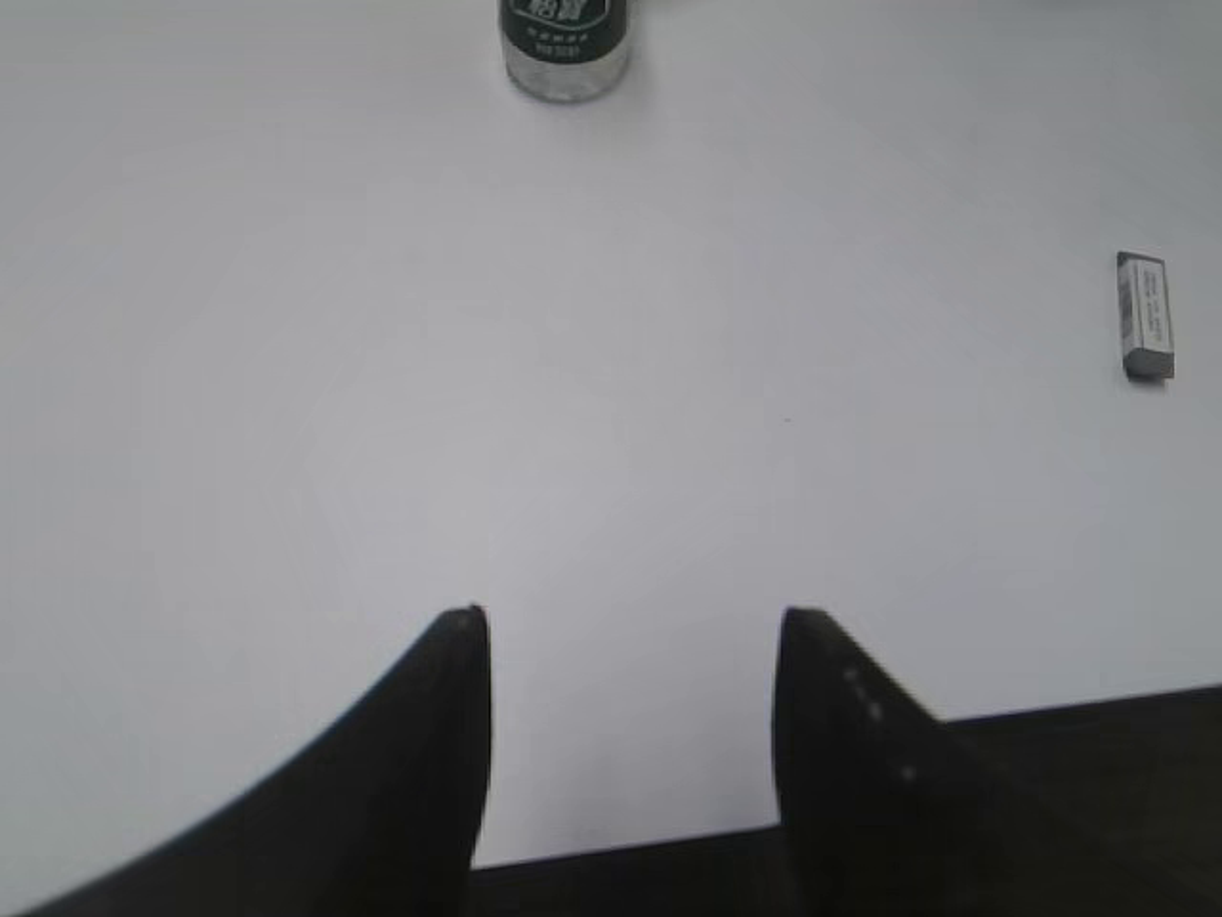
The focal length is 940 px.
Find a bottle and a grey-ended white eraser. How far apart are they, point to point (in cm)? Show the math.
Bottle: pixel (566, 46), depth ≈ 40.3 cm
Grey-ended white eraser: pixel (1138, 272), depth ≈ 39.2 cm
Gap across the image ≈ 25.7 cm
Depth gap = 40.3 − 39.2 = 1.1 cm
Straight-line distance = √(gap across the image² + depth gap²) = √(25.7² + 1.1²) = 25.7 cm
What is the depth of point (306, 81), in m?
0.433
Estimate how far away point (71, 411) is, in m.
0.354
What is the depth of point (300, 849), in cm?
6.9
